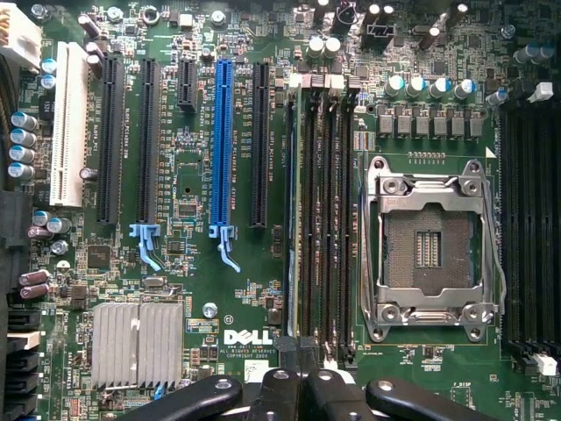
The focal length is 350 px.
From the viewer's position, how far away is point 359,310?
0.19 m

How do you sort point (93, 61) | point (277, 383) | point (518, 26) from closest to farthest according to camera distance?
point (277, 383) < point (93, 61) < point (518, 26)

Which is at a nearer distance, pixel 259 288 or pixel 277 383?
pixel 277 383

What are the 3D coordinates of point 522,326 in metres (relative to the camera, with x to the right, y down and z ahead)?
(0.138, 0.064, 0.193)

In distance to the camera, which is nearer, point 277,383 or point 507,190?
point 277,383

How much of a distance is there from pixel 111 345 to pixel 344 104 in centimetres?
17.9

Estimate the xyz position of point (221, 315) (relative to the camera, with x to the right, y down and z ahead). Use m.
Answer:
(-0.032, 0.056, 0.190)

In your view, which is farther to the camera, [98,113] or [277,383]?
[98,113]

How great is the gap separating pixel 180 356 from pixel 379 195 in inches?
5.50

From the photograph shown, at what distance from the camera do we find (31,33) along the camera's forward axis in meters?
0.18

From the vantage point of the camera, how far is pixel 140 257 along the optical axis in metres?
0.19

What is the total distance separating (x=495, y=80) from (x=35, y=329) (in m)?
0.30

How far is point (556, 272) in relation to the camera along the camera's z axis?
0.647 feet

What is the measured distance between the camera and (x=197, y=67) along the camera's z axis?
0.20m

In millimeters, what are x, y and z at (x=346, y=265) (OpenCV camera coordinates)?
(37, 28, 192)

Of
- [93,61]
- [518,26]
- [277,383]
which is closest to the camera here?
[277,383]

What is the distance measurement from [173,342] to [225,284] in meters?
0.04

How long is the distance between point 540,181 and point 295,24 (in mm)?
169

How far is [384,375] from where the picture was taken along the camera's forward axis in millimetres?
192

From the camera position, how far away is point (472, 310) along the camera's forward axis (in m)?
0.19

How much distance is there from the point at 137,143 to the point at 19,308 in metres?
0.11

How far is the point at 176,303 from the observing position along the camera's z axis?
0.621 feet

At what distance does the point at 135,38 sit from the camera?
0.642 ft
